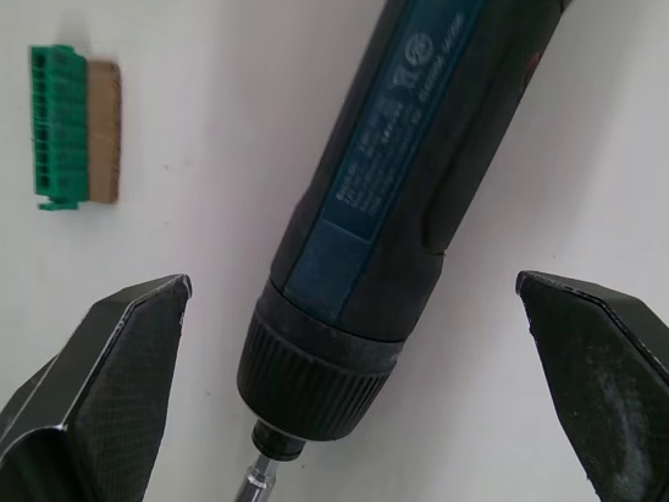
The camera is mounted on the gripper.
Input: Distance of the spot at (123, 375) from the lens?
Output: 0.069 m
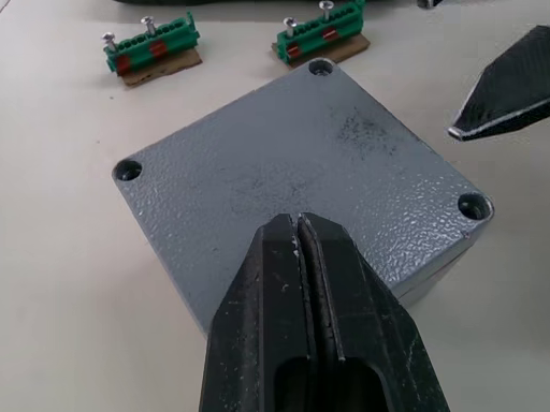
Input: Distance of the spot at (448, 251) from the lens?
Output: 0.104 m
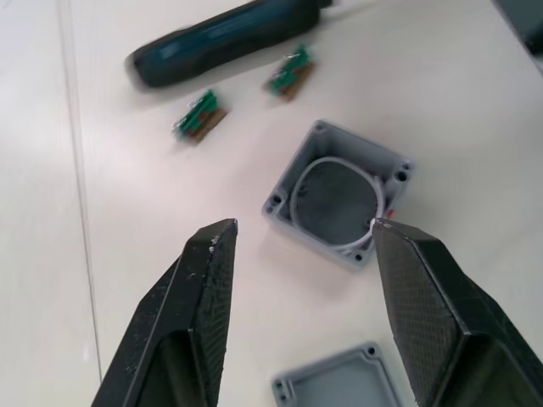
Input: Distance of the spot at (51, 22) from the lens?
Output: 0.349 m
